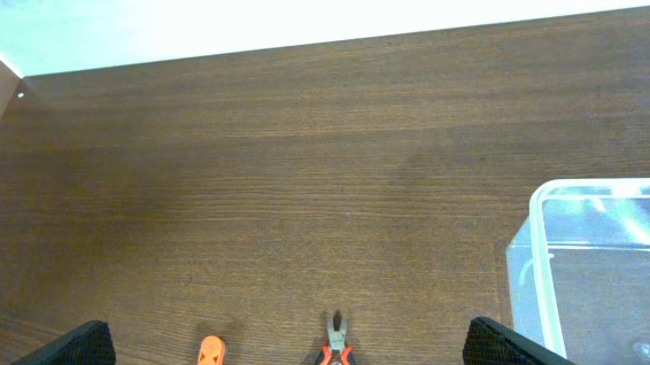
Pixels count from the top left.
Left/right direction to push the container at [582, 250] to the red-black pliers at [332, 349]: left.
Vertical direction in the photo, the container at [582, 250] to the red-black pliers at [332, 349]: down.
